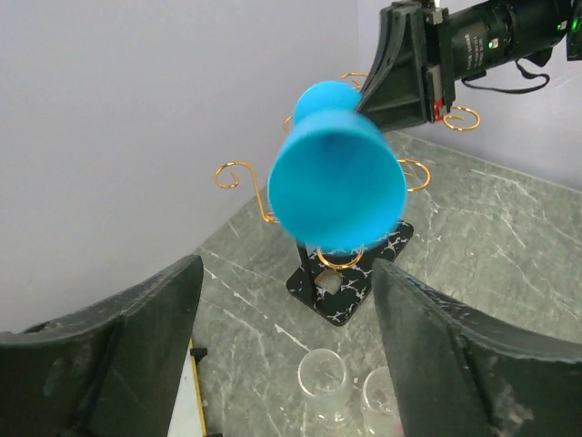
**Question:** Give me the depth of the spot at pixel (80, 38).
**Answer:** About 478 millimeters.

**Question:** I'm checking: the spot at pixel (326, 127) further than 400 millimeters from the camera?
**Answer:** No.

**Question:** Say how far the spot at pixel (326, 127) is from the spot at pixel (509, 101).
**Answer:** About 742 millimeters.

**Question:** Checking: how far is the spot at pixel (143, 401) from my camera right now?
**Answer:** About 90 millimeters.

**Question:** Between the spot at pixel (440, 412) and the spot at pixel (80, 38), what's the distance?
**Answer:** About 587 millimeters.

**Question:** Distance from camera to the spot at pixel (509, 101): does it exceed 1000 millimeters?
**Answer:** No.

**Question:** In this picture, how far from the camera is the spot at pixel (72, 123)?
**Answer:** About 516 millimeters.

